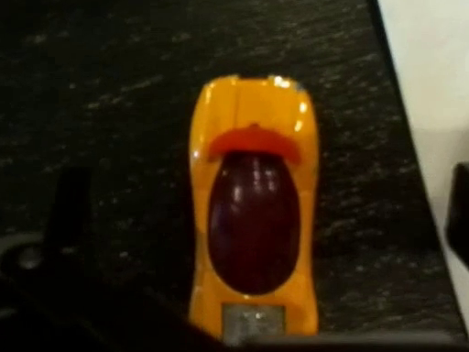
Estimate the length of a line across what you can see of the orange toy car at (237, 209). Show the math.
True span ≈ 2.8 cm
Endpoints: (194, 209), (313, 209)
Span in the image = 313 − 194 = 119 px
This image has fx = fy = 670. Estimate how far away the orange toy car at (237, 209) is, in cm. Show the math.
Distance = focal length × true span / span in the image = 670 × 2.8 / 119 = 15.8 cm
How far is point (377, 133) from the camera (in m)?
0.172
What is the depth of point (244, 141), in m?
0.156
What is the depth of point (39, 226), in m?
0.179
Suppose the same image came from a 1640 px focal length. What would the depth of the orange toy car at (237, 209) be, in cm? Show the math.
Distance = focal length × true span / span in the image = 1640 × 2.8 / 119 = 38.6 cm
